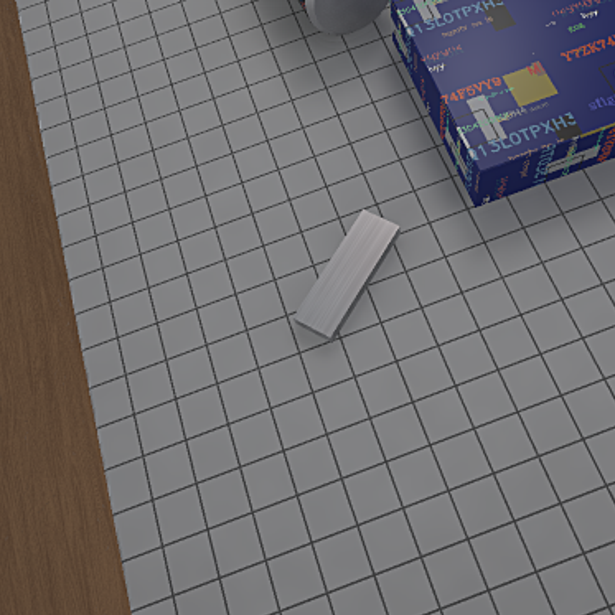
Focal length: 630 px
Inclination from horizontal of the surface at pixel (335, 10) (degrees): 90
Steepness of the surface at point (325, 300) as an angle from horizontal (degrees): 0
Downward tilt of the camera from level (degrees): 65
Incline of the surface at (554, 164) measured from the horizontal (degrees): 90
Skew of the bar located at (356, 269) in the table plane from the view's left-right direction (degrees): 58
